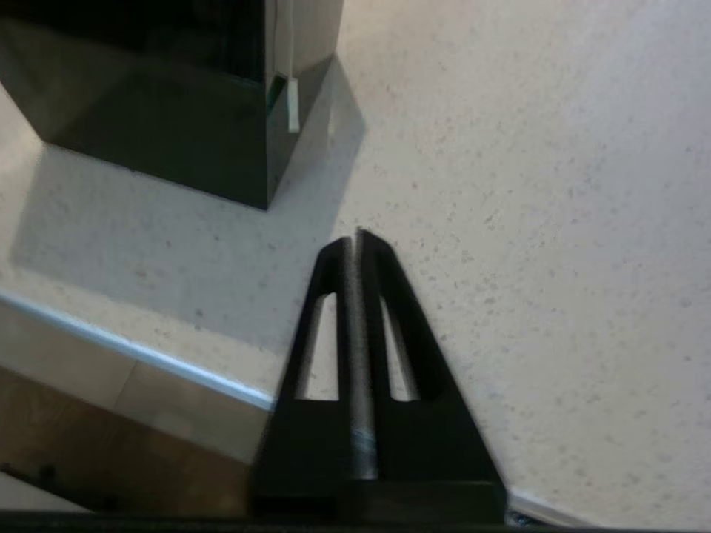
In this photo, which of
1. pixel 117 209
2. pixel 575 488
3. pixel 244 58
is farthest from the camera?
pixel 117 209

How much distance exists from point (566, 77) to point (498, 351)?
0.194 metres

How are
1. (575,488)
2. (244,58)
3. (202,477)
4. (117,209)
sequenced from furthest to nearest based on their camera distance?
(202,477) → (117,209) → (575,488) → (244,58)

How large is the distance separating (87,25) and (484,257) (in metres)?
0.200

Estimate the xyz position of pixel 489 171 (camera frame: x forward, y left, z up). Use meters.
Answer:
(0.273, -0.074, 0.053)

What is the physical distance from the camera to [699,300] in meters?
0.255

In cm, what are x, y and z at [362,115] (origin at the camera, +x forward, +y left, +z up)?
(28.0, -0.3, 8.8)

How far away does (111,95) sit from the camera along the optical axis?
7.41 inches

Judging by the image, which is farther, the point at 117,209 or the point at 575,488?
the point at 117,209

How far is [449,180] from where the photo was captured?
0.875ft

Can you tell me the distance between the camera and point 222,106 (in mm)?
177

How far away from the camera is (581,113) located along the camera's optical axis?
11.84 inches

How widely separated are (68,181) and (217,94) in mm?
120

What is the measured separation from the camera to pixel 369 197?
256 millimetres

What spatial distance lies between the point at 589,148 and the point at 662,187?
0.045m

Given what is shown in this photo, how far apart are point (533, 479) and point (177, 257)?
189 millimetres

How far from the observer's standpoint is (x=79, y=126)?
0.215 metres

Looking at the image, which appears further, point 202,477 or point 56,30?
point 202,477

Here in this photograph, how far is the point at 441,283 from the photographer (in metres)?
0.240

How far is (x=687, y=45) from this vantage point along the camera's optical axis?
34.0cm

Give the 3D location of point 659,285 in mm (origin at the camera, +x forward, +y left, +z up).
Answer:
(256, -155, -10)

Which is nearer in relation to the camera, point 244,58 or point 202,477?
point 244,58

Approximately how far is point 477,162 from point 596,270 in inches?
3.33
